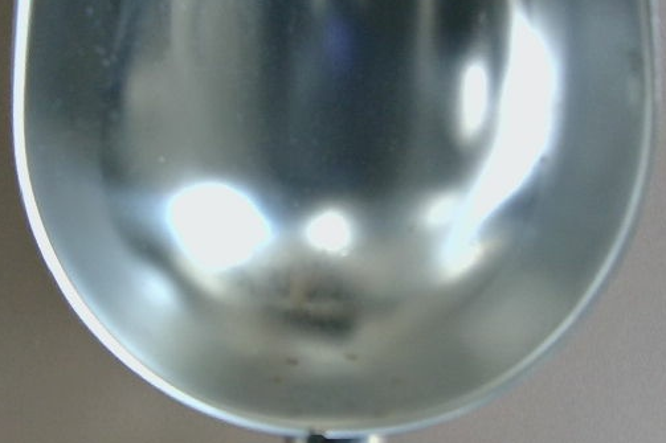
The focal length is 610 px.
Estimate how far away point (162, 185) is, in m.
0.132
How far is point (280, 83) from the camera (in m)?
0.134
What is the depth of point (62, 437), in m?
0.190
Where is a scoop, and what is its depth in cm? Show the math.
Pixel: (335, 117)
Edges: (24, 195), (641, 195)
Apparent size = 641 - 24 = 617 px
Physical size: about 13.2 cm
Distance = focal length * physical size / apparent size = 610 * 13.2 / 617 = 13.1 cm
